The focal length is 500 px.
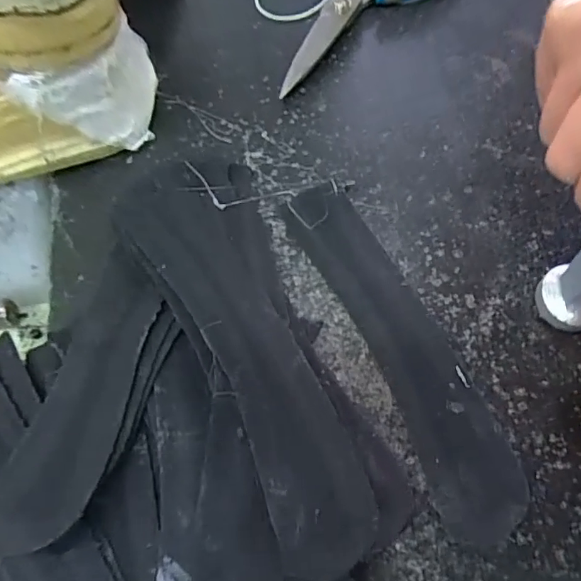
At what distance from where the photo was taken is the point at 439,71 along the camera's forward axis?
294 millimetres

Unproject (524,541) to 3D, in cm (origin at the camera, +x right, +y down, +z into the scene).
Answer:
(8.6, 9.2, 16.4)

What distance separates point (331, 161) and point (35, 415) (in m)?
0.175

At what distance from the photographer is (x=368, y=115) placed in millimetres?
280

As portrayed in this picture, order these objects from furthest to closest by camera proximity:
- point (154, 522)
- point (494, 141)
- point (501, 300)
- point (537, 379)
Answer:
point (494, 141) → point (501, 300) → point (537, 379) → point (154, 522)

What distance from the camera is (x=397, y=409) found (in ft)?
0.639

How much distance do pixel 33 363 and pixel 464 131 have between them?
0.236 m

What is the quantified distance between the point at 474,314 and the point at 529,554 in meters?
0.100

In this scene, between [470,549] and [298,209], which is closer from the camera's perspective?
[470,549]

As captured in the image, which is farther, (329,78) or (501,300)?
(329,78)

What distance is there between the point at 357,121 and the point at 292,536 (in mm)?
214

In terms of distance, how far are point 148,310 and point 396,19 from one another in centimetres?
24.0

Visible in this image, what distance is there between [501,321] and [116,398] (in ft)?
0.522

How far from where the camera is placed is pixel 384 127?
276 millimetres

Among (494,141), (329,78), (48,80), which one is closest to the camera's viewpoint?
(48,80)

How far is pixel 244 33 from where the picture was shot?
32.3 cm

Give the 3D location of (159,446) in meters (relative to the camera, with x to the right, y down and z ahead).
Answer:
(-0.044, 0.055, 0.175)

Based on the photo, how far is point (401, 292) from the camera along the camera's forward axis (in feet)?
0.730

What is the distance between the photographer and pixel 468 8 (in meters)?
0.320

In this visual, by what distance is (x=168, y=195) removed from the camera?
0.238 meters

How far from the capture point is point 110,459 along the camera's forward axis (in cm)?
17.2

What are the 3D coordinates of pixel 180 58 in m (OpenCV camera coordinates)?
(-0.059, -0.129, 0.311)

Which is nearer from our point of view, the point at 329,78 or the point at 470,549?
the point at 470,549
